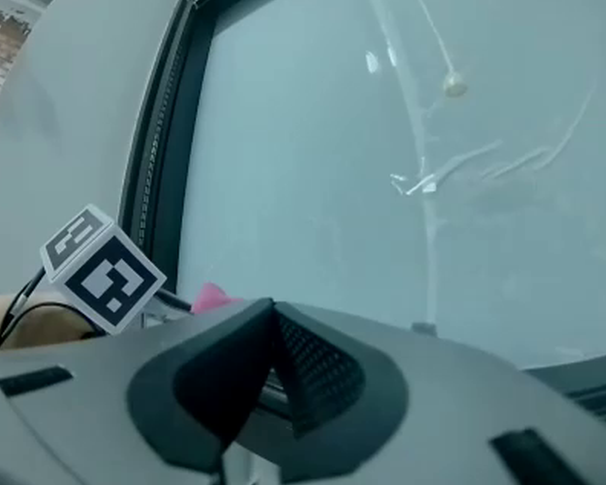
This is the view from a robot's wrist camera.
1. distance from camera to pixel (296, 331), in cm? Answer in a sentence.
Pixel (296, 331) lies at roughly 9 cm from the camera.
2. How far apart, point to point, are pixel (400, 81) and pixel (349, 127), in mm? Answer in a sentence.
Measured point to point, pixel (400, 81) and pixel (349, 127) are 83 mm apart.
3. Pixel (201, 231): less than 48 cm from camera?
Yes.
